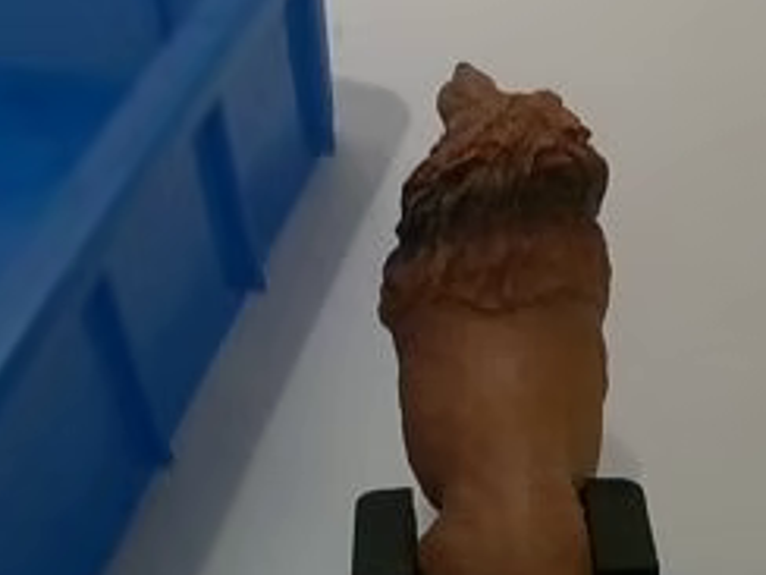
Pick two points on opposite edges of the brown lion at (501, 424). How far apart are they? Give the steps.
Physical size ≈ 2.8 cm
Opposite edges: (399, 421), (603, 427)
Size in pixels = √((603 - 399)² + (427 - 421)²) = 204 px
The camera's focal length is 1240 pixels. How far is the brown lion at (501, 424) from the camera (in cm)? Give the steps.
Depth = focal length · physical size / size in pixels = 1240 · 2.8 / 204 = 17.0 cm
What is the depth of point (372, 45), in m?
0.330
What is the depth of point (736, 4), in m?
0.340
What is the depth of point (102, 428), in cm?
20.2
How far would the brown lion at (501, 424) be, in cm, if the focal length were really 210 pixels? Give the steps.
Depth = focal length · physical size / size in pixels = 210 · 2.8 / 204 = 2.9 cm
